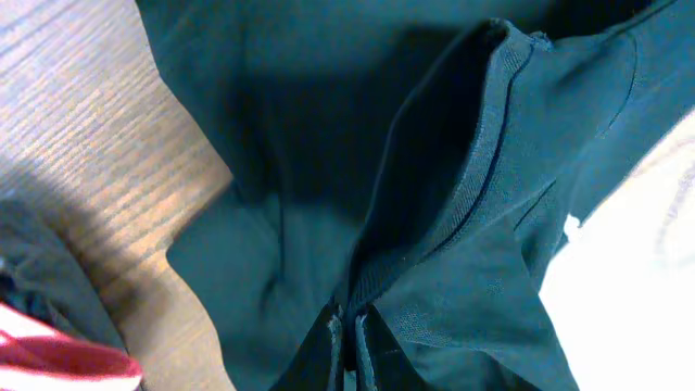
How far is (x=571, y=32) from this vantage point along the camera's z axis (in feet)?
0.74

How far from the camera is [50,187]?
257mm

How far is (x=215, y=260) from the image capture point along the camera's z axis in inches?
9.41

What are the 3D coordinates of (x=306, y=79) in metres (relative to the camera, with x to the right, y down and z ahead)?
(-0.029, -0.080, 0.242)

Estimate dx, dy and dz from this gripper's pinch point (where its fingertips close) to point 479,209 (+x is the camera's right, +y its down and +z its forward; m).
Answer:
(0.074, -0.027, 0.102)

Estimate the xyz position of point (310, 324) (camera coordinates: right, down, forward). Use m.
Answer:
(-0.025, 0.082, 0.225)

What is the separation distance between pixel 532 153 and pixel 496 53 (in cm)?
6.1

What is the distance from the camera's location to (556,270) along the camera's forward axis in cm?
23.7

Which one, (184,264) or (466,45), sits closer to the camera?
(466,45)

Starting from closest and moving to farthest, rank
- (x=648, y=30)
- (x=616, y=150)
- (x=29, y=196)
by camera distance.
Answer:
(x=648, y=30) → (x=616, y=150) → (x=29, y=196)

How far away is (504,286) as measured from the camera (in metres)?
0.22

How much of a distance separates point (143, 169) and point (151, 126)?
0.03 m

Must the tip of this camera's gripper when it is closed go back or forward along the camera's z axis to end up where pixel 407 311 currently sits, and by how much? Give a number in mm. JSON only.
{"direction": "forward", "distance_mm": 111}

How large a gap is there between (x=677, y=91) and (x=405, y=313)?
215 millimetres

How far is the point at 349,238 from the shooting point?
225 millimetres

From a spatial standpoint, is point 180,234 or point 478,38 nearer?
point 478,38

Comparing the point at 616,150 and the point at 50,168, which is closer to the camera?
the point at 616,150

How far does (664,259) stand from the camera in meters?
0.23

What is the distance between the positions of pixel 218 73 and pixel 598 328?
0.31m

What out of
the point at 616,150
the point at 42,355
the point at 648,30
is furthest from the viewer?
the point at 616,150

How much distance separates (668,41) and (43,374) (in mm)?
367

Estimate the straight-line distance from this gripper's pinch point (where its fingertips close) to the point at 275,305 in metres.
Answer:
0.15

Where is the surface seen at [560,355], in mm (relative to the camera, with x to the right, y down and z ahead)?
(135, 102, 224)

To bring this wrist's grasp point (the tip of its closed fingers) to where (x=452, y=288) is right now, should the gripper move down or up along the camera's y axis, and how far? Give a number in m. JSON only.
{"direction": "down", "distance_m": 0.021}

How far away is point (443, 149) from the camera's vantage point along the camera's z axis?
0.21m

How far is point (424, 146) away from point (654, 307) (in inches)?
7.54

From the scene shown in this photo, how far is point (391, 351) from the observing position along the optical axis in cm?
6.5
